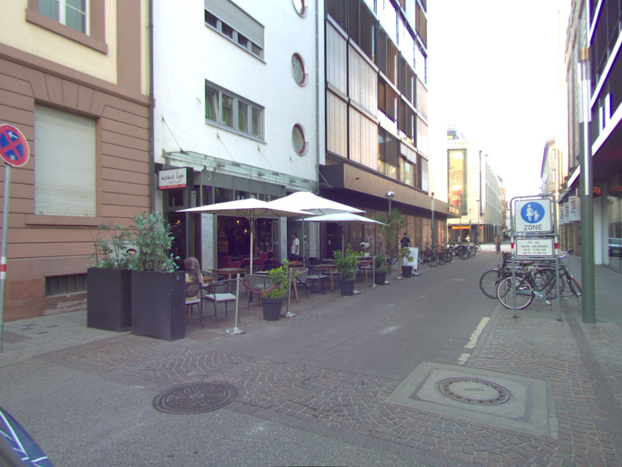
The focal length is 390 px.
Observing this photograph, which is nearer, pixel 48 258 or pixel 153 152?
pixel 48 258

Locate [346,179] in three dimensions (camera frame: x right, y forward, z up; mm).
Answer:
(1551, 16818, 2284)

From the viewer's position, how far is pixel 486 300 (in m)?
9.31

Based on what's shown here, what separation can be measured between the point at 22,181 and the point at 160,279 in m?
3.79

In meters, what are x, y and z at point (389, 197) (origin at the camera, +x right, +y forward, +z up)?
(3.73, 18.34, 1.66)

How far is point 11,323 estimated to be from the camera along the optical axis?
6.87 meters

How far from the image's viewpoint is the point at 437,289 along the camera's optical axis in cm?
1186

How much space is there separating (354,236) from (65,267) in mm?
14617

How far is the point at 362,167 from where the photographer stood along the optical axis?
21.6 m

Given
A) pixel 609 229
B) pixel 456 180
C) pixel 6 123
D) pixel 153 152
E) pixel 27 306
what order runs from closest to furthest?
pixel 6 123 → pixel 27 306 → pixel 153 152 → pixel 609 229 → pixel 456 180

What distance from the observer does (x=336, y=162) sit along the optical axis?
19.3 meters

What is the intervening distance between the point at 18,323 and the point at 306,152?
38.6 ft

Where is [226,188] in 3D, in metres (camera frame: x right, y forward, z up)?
(-2.65, 12.18, 1.36)

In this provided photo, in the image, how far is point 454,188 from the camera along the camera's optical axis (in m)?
67.4

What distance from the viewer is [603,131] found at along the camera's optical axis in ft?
55.0

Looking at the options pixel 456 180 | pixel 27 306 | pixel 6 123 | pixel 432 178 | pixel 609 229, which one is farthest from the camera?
pixel 456 180

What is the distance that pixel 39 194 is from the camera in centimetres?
772

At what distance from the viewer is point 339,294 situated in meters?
10.5

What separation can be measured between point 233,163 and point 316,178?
6.37m

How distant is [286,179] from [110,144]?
284 inches

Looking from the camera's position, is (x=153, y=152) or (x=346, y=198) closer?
(x=153, y=152)

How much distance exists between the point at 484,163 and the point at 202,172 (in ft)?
252

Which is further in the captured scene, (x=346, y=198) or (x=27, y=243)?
(x=346, y=198)
